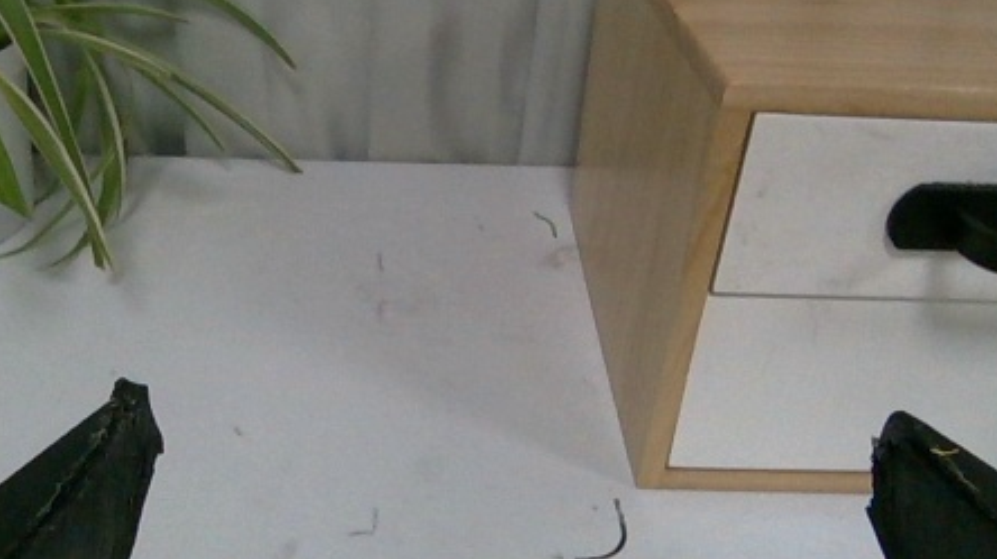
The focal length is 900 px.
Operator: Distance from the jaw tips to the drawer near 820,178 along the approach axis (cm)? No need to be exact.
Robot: 22 cm.
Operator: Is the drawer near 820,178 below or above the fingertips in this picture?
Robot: Above.
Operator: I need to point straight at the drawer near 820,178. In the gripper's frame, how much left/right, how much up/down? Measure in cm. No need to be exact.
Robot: Right: 14 cm, then down: 9 cm.
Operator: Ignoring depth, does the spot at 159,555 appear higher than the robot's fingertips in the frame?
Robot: No.
